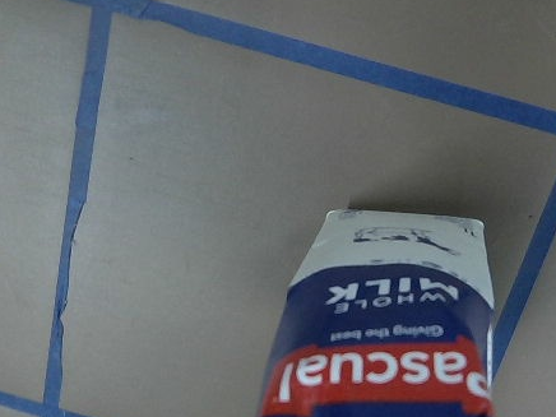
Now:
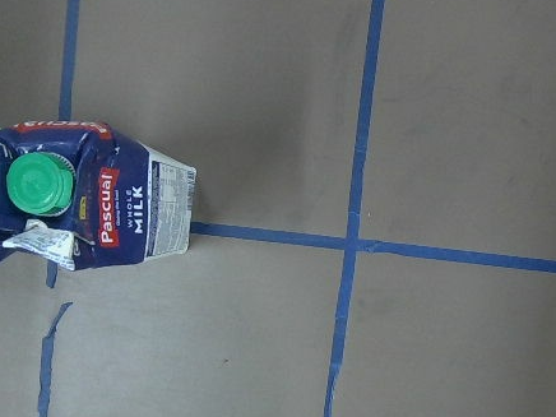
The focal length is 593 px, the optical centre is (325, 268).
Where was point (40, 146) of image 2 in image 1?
out of view
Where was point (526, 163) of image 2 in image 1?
out of view
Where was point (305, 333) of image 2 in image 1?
[29, 143]
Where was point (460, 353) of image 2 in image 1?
[273, 216]
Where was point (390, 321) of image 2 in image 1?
[165, 146]
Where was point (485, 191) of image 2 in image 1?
out of view
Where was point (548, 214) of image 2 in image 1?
out of view
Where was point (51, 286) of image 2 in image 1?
out of view
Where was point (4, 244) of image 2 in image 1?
out of view
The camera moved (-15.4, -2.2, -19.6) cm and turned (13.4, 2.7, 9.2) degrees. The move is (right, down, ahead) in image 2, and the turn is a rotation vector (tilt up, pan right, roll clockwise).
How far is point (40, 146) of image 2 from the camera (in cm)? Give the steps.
Match in image 1: out of view, so can't triangulate
Estimated depth ~ 30.3 cm
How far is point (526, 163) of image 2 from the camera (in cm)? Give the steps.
Match in image 1: out of view, so can't triangulate
Estimated depth ~ 48.3 cm
